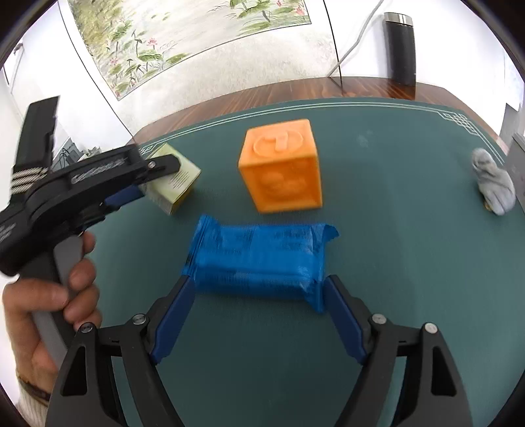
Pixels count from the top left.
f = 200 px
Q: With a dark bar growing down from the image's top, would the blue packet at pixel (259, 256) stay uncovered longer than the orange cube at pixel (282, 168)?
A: Yes.
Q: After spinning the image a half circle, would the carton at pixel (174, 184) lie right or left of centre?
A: Right.
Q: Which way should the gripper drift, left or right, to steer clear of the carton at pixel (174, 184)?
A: Right.
